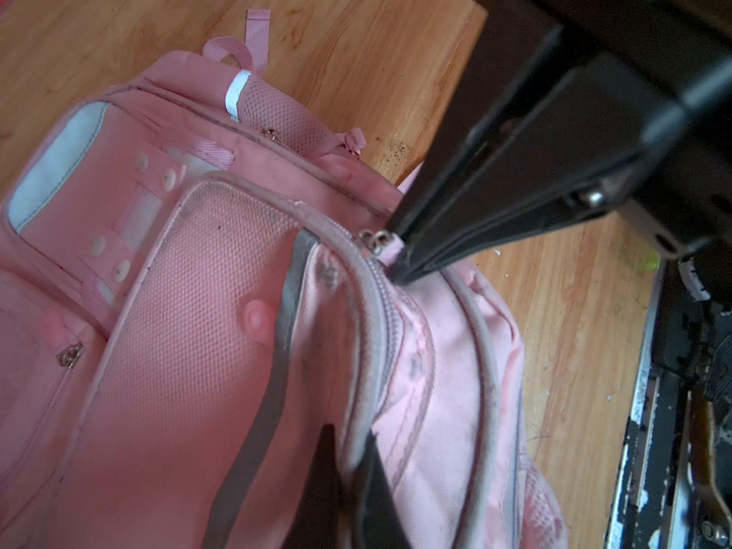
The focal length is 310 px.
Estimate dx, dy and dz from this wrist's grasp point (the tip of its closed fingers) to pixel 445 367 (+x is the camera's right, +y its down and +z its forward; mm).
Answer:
(35, -17, 17)

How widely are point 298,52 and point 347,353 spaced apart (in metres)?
0.343

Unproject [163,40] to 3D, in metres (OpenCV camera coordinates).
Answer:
(-0.215, -0.232, 0.303)

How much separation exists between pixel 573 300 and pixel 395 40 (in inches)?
12.34

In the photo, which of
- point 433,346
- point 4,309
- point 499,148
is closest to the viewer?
point 499,148

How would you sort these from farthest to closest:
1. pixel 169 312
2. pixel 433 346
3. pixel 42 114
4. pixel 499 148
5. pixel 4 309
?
pixel 42 114, pixel 4 309, pixel 169 312, pixel 433 346, pixel 499 148

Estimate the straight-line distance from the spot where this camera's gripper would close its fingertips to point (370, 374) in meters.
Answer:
0.028

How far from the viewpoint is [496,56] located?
79mm

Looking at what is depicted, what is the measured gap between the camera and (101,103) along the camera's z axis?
0.697 feet

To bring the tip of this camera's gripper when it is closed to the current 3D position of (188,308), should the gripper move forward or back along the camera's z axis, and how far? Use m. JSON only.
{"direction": "forward", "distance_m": 0.040}

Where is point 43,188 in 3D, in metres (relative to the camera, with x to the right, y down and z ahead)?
(-0.232, -0.058, 0.203)

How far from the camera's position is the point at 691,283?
308 mm

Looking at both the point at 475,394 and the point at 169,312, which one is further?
the point at 169,312

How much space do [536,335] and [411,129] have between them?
22.1 cm

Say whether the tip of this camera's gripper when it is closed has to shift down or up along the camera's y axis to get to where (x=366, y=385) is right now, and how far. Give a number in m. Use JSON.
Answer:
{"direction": "up", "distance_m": 0.021}

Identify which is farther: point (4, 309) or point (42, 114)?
point (42, 114)

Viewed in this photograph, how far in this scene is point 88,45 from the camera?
292mm

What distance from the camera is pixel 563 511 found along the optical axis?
26.5 cm

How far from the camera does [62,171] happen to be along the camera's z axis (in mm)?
205

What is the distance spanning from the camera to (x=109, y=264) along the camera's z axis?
177 mm

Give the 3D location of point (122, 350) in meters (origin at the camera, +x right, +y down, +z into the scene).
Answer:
(-0.122, 0.035, 0.146)

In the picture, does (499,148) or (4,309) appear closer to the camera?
(499,148)

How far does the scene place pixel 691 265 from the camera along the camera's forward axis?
0.310 m

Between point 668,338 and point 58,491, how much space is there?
0.467 m

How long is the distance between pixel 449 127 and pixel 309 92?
0.275 metres

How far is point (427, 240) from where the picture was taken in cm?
10.0

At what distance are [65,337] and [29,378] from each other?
28 millimetres
